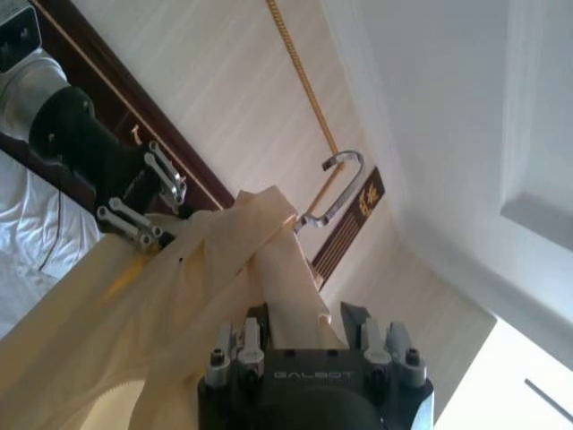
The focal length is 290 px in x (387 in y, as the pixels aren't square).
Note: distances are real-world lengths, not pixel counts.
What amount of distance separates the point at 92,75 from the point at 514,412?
15.056 ft

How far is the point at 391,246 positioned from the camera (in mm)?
3646

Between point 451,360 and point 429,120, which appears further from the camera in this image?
point 451,360

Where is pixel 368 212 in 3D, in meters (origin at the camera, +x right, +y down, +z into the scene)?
(0.813, -0.051, 2.978)

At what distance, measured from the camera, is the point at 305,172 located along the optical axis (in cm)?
232.4

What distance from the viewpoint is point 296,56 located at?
193.6 cm

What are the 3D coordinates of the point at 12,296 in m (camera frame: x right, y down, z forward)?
(-0.752, 0.157, 0.788)

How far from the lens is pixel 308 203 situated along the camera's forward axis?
244.8 centimetres

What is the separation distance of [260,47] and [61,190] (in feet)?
3.919

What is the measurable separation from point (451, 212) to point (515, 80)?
4.538ft

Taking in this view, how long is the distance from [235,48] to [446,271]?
116.04 inches

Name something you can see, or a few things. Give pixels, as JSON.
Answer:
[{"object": "clothes", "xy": [178, 296]}]

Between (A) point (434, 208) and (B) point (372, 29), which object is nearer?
(B) point (372, 29)

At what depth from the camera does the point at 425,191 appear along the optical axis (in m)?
2.892

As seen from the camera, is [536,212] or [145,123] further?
[536,212]

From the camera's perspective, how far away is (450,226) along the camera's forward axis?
2.950 metres

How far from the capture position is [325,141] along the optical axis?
92.25 inches

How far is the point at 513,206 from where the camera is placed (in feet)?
7.194
